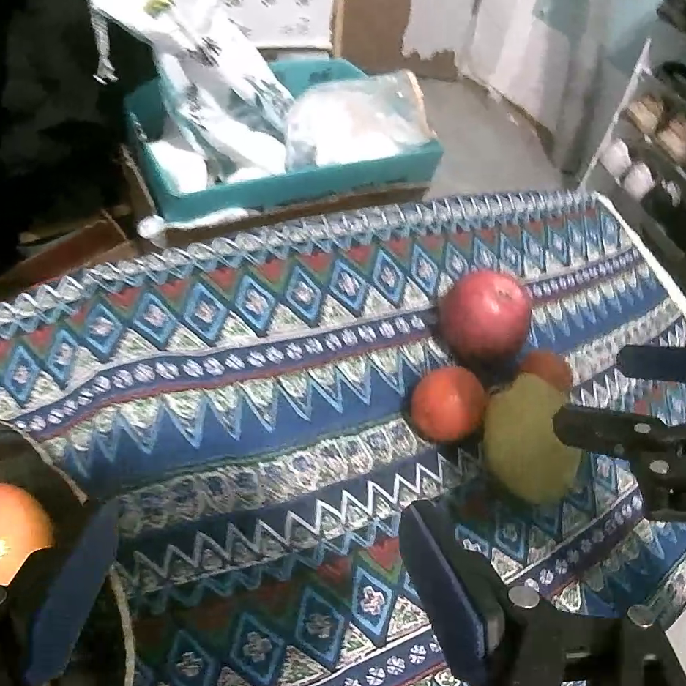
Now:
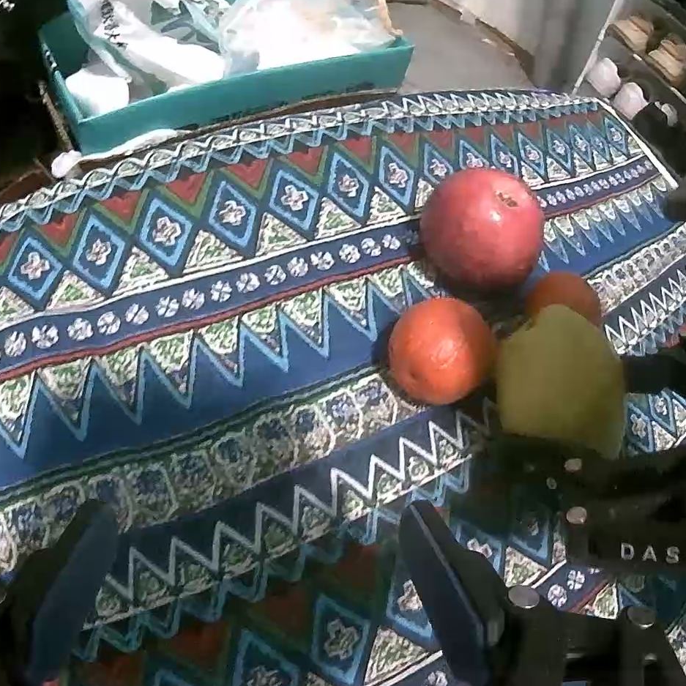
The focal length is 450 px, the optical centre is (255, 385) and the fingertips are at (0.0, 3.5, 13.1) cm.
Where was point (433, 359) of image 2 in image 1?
[443, 409]
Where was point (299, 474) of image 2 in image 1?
[346, 483]
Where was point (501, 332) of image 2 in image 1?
[493, 393]
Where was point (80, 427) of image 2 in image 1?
[195, 438]
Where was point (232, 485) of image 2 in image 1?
[301, 487]
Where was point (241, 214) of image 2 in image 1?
[310, 293]
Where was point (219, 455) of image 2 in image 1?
[292, 466]
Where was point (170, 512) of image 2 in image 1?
[259, 502]
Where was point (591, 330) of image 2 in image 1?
[560, 398]
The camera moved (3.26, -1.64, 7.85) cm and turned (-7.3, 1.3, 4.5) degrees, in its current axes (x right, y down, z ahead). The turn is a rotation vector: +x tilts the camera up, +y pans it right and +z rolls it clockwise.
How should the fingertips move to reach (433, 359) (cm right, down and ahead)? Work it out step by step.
Same point in image 1: (443, 409)
Lens distortion: too large to triangulate
Depth by eye ≈ 17.2 cm
Right of the camera ≈ 7.2 cm
Down from the camera ≈ -1.0 cm
From the fingertips = (right, down, depth) − fingertips = (7.2, -1.0, 17.2) − (0.0, 3.5, 13.1) = (7.2, -4.5, 4.1) cm
Would the fingertips close on that exact spot? no
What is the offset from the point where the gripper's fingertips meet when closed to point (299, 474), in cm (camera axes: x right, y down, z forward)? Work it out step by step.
Same point in image 1: (346, 483)
Lens distortion: small
With the camera's turn undone = (346, 483) rotated by (7.3, -1.3, -4.5) degrees = (339, 417)
Disparity in y = 417 − 474 = -57 px
Pixels from centre = 417 − 385 = 32 px
Depth = (focal length × move down − pixels from centre × move ahead) ÷ disparity = (450 × (-1.64) − 32 × 7.85) ÷ (-57) = (-738 − 251.2) ÷ (-57) = -989.2 ÷ (-57) = 17.4 cm
Right of the camera = (x − centre x) × depth ÷ focal length = (299 − 255) × 17.4 ÷ 450 = 1.7 cm
Down from the camera = (y − centre y) × depth ÷ focal length = (474 − 385) × 17.4 ÷ 450 = 3.4 cm
From the fingertips = (right, down, depth) − fingertips = (1.7, 3.4, 17.4) − (0.0, 3.5, 13.1) = (1.7, -0.1, 4.3) cm
Would the fingertips close on that exact spot? no
